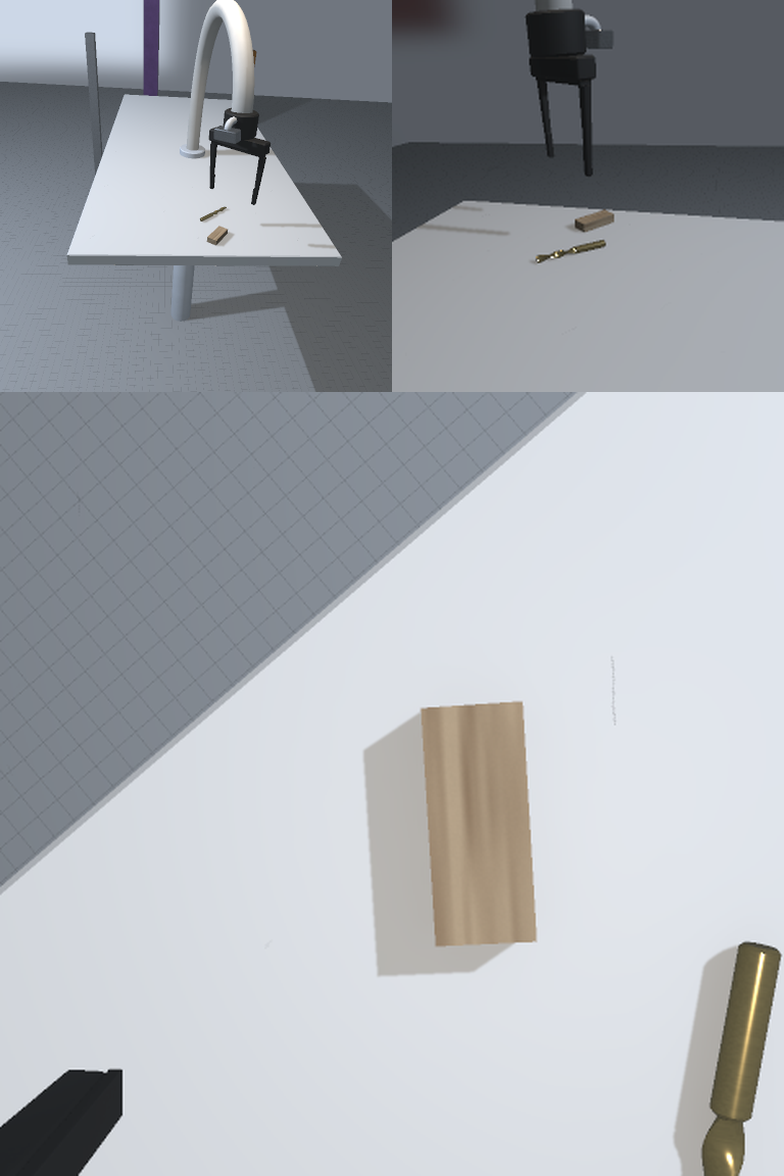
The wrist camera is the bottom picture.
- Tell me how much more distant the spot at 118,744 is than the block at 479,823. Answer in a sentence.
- The spot at 118,744 is more remote from the camera than the block at 479,823 by 847 millimeters.
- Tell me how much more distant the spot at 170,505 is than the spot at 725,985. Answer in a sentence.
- The spot at 170,505 is more remote from the camera than the spot at 725,985 by 822 millimeters.
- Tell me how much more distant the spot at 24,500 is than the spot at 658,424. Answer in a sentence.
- The spot at 24,500 is more remote from the camera than the spot at 658,424 by 836 millimeters.
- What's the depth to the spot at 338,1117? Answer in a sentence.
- By my estimate, the spot at 338,1117 is 255 millimeters from the camera.
